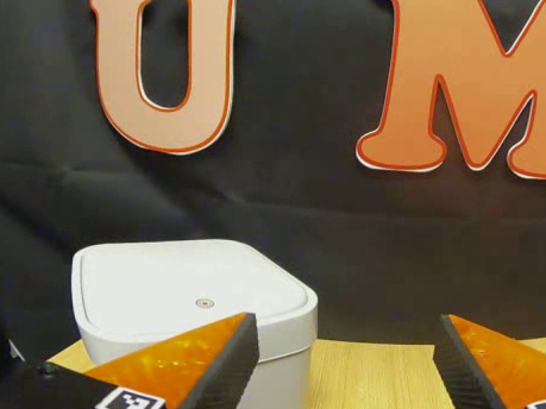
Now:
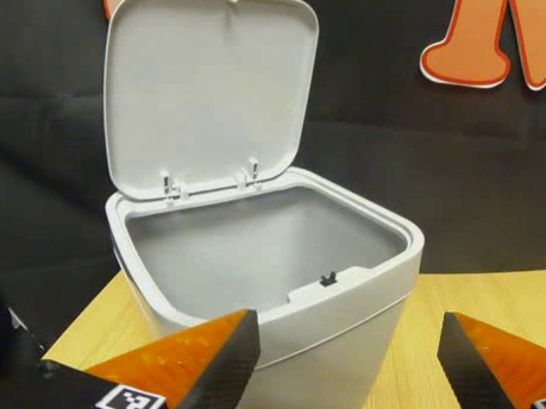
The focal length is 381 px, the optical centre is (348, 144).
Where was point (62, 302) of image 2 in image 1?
[57, 345]
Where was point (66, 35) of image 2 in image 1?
[67, 116]
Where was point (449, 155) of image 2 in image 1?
[396, 234]
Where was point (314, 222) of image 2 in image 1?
hidden
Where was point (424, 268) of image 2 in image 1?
[389, 341]
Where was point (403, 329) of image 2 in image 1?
[358, 397]
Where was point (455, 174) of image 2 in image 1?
[405, 252]
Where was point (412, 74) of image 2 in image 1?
[352, 162]
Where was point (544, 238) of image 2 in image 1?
[513, 312]
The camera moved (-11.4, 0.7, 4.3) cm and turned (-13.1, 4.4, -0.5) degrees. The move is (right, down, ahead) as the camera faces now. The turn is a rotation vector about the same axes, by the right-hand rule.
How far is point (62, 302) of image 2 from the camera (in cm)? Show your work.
In image 1: (57, 345)
Lens distortion: too large to triangulate
Depth: about 55.2 cm
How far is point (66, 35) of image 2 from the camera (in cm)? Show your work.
In image 1: (67, 116)
Lens distortion: too large to triangulate
Depth: about 41.5 cm
